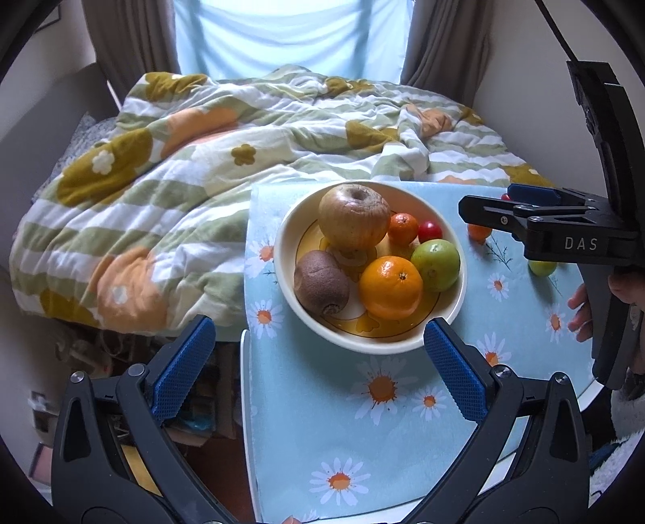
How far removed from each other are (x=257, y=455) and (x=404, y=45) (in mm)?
1723

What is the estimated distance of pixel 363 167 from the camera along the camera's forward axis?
0.635 m

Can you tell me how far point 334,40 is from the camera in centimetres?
103.8

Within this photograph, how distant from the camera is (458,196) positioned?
0.347 m

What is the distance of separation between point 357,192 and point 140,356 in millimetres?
774

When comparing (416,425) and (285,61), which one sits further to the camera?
(285,61)

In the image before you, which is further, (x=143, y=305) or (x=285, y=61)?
(x=285, y=61)

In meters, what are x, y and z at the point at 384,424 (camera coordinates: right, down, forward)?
(0.057, 0.161, 0.177)

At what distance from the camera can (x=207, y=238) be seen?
454mm

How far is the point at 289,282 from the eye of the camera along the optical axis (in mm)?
220

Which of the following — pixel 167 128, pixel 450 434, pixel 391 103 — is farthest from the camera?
pixel 391 103

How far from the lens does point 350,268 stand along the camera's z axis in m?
0.260

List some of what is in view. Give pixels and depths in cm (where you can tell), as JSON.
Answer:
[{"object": "red tomato", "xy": [429, 230], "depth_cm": 25.7}, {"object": "green fruit", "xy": [542, 267]}, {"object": "cream bowl", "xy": [350, 310], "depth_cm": 23.4}]

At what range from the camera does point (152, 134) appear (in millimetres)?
541

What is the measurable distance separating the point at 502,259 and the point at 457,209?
4.03 inches

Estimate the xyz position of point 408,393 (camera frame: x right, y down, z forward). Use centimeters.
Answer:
(8.3, 13.9, 19.5)

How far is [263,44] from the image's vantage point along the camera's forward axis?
1.001m

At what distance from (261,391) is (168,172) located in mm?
578
